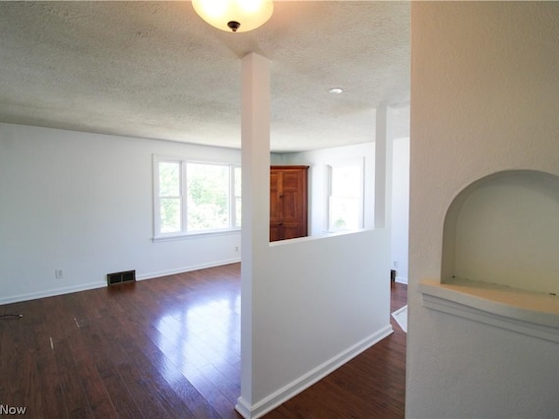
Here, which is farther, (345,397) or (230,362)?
(230,362)

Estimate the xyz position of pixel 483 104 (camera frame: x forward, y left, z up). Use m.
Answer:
(0.83, -0.61, 0.31)

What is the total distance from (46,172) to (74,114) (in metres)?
1.28

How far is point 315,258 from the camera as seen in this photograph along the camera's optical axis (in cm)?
220

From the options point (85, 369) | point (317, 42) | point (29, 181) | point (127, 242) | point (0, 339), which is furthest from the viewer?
point (127, 242)

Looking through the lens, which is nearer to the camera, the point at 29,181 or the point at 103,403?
the point at 103,403

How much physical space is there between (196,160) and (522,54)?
5148 mm

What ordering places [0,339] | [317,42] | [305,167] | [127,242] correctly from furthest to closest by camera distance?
[305,167], [127,242], [0,339], [317,42]

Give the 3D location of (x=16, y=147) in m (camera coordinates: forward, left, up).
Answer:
(3.75, 3.50, 0.83)

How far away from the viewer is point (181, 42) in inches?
65.1

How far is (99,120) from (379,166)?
3.44 metres

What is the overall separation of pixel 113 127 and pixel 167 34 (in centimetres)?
290

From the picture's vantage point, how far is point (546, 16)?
72 centimetres

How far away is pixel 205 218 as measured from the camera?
5.59 meters

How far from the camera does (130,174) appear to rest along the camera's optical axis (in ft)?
15.3

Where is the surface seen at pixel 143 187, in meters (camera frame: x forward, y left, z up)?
(4.79, 2.33, 0.38)

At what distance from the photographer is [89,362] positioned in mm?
2442

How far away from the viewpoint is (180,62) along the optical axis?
192 cm

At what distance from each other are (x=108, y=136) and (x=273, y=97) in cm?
320

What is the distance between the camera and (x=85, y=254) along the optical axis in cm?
430

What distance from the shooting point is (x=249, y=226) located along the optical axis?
5.84 feet

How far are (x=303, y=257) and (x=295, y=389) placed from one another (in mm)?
974

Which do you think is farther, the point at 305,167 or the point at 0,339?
the point at 305,167
